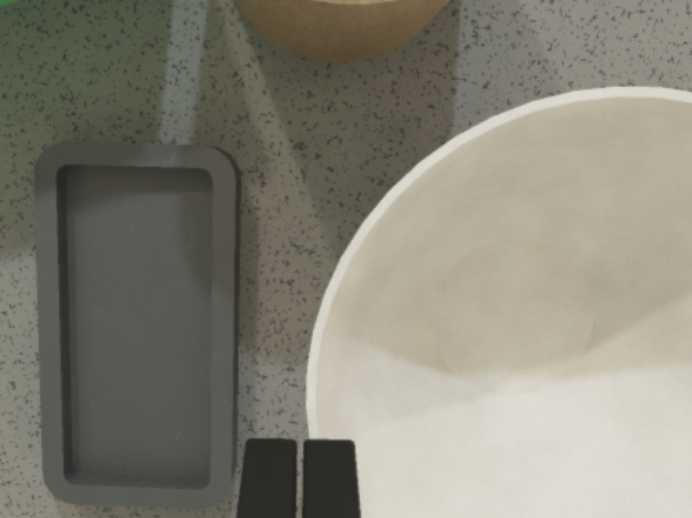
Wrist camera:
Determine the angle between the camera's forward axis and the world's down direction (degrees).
9

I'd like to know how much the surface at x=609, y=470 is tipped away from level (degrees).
57

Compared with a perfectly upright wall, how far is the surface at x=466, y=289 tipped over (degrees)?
90

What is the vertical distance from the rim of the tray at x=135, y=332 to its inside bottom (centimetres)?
0.8

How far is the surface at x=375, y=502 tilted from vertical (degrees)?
21

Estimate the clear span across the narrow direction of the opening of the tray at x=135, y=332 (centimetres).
5.0

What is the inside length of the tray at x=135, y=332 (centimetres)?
10.8

